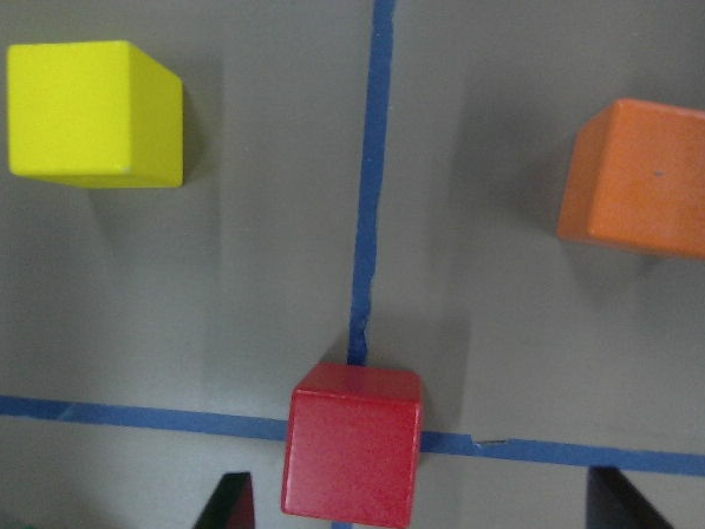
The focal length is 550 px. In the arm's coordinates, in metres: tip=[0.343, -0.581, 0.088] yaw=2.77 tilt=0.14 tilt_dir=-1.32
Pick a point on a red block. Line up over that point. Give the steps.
Red block: pixel (352, 458)
Spot straight below the gripper: (417, 440)
Error right in the image ~ -0.024 m
Error up in the image ~ -0.007 m
Image right, in the arm's axes = (cos(yaw), sin(yaw)) = (cos(2.77), sin(2.77)) = (-0.932, 0.363)
Image up, in the arm's axes = (-sin(yaw), cos(yaw)) = (-0.363, -0.932)
Move = error right * image right + error up * image up = -0.024 * (-0.932, 0.363) + (-0.007) * (-0.363, -0.932) = (0.025, -0.002) m
New position = tip + move = (0.343, -0.581) + (0.025, -0.002) = (0.368, -0.583) m
Length of the move = sqrt(0.025**2 + (-0.002)**2) = 0.025 m
Lined up before the move (within 0.02 m)? 0.025 >= 0.02, so no
